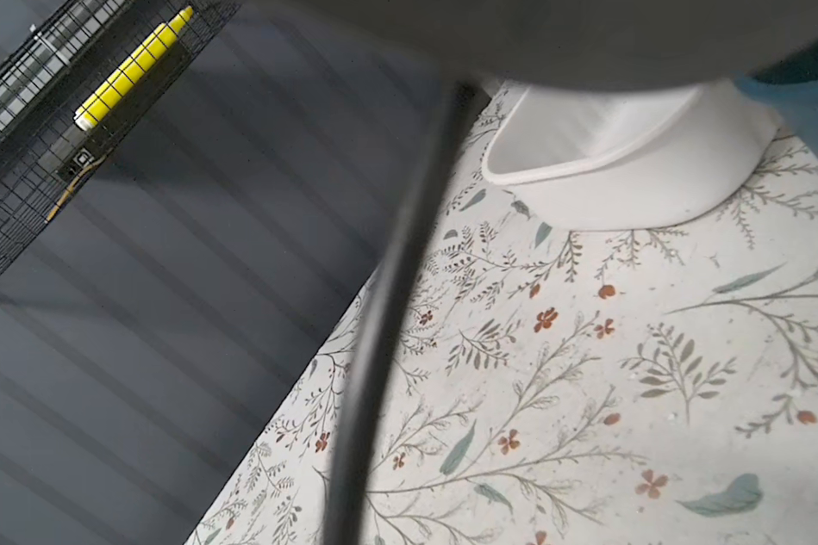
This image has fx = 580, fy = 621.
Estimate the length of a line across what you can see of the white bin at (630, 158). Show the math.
Physical size ≈ 15.7 cm
Opposite edges: (483, 161), (763, 151)
Size in the image = √((763 - 483)² + (161 - 151)²) = 280 px
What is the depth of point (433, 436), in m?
0.36
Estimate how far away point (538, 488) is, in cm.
27.6
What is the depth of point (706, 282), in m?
0.28
